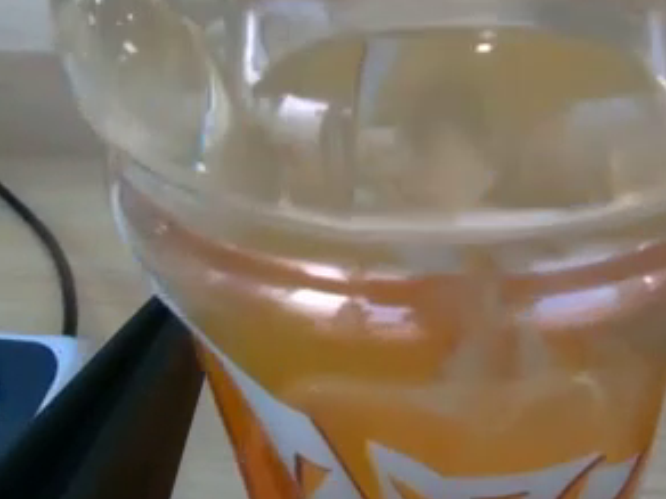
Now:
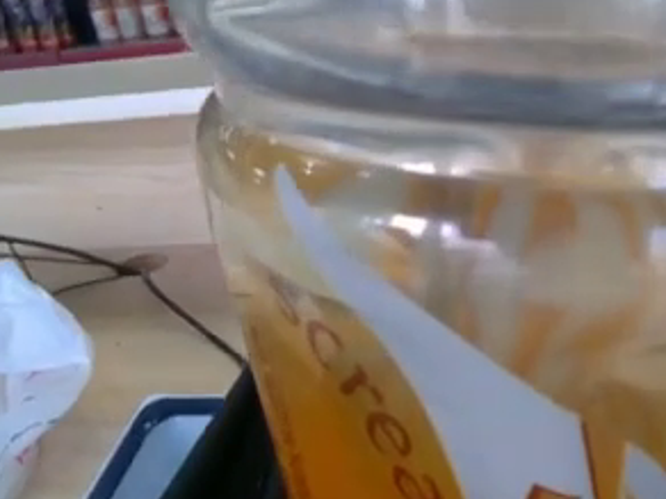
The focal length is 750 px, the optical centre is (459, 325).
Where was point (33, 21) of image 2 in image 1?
out of view
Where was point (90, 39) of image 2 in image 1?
out of view
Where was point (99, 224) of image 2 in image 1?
out of view
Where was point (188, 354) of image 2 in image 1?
out of view
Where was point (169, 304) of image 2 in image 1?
out of view
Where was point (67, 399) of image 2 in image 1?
out of view
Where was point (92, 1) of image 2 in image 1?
out of view
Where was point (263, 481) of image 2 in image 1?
on the gripper
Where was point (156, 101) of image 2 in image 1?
out of view
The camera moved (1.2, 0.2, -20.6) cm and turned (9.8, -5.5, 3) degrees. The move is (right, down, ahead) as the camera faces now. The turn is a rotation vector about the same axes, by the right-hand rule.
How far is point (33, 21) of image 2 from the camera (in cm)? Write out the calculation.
Same point in image 1: out of view, so can't triangulate
Depth ≈ 202.8 cm
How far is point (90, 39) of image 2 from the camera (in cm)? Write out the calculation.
Same point in image 1: out of view, so can't triangulate
Depth ≈ 211.9 cm
